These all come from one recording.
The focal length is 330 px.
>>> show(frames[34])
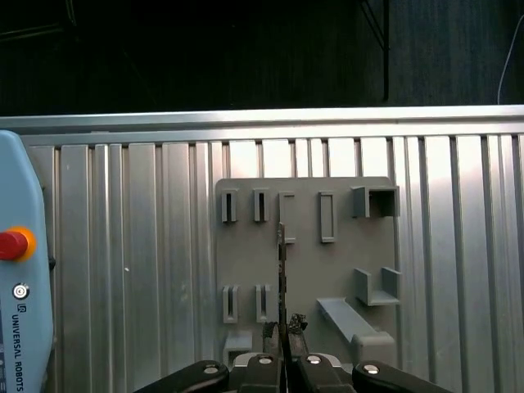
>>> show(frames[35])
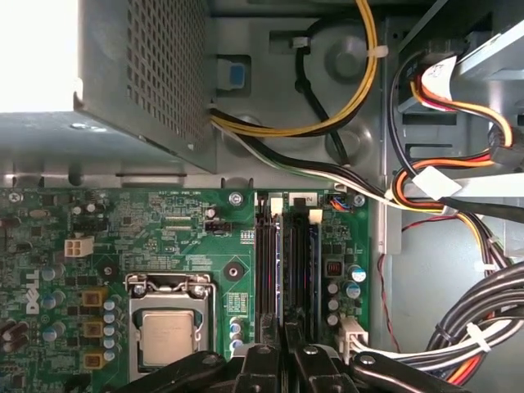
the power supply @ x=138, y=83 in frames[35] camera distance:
7.6cm
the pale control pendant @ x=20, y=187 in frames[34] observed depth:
33.9cm
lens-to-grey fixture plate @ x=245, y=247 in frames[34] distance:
37.6cm
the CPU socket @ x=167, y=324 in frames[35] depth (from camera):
18.7cm
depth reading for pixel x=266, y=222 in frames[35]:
18.0cm
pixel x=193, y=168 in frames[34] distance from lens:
38.5cm
